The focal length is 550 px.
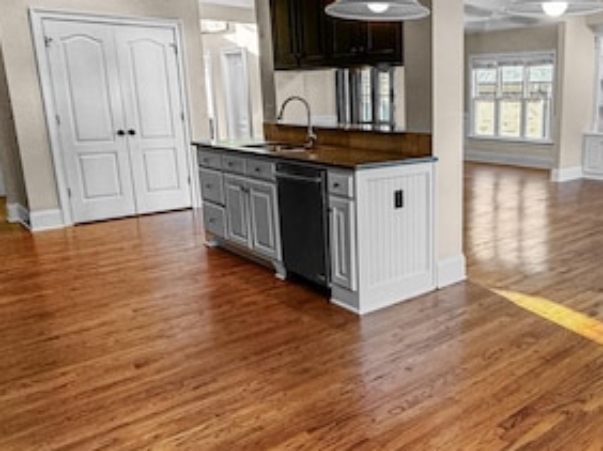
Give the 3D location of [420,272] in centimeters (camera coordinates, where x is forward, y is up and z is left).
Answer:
(363, -32, -83)

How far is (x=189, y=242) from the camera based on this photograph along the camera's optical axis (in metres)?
5.54

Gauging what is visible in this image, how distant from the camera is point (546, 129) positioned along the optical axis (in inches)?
351

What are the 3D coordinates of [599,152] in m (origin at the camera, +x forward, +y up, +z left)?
(7.89, 1.17, -4.78)

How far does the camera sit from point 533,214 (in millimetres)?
5787

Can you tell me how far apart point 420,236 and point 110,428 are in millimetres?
2020

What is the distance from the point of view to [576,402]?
2.23m

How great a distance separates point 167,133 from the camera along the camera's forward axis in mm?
6937

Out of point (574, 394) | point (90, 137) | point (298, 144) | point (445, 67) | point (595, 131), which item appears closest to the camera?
point (574, 394)

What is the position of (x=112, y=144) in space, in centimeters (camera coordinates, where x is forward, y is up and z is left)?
(666, 89, 189)

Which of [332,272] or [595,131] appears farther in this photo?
[595,131]

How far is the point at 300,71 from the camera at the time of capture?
4.92 meters

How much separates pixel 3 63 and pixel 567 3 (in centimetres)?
549

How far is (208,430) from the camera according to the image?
7.96 ft

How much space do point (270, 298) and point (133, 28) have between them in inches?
161

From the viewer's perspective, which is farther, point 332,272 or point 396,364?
point 332,272

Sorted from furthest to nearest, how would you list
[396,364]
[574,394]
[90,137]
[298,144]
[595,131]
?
[595,131]
[90,137]
[298,144]
[396,364]
[574,394]

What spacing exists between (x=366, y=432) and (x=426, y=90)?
7.18 feet

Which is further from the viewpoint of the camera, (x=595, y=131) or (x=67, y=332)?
(x=595, y=131)

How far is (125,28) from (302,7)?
9.03 ft

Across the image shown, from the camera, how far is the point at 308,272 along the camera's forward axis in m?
3.83

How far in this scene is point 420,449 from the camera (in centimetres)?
210

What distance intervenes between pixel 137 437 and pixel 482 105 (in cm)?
920
